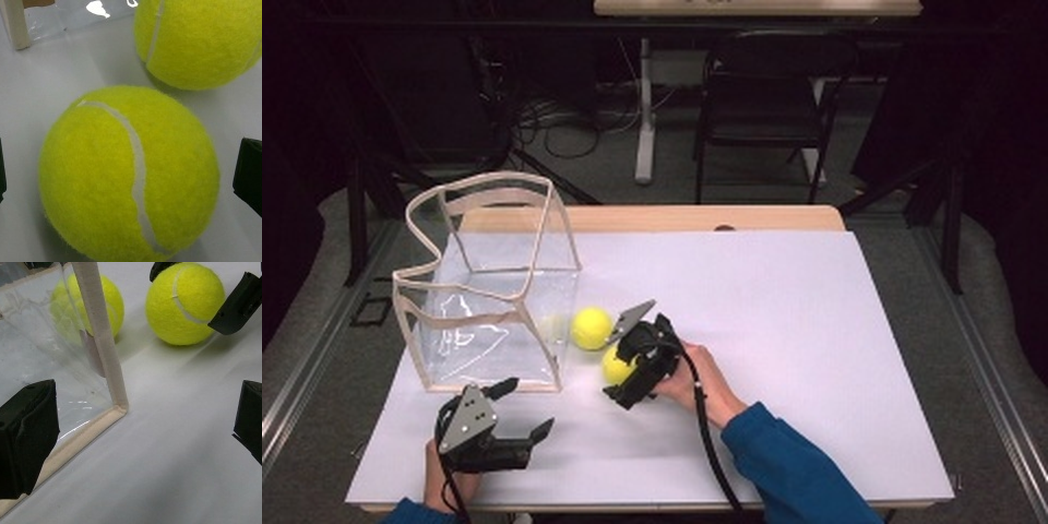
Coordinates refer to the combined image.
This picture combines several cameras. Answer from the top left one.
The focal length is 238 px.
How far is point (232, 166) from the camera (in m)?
0.131
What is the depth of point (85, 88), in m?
0.145
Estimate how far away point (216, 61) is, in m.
0.101
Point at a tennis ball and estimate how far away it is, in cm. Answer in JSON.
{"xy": [130, 176], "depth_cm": 6.4}
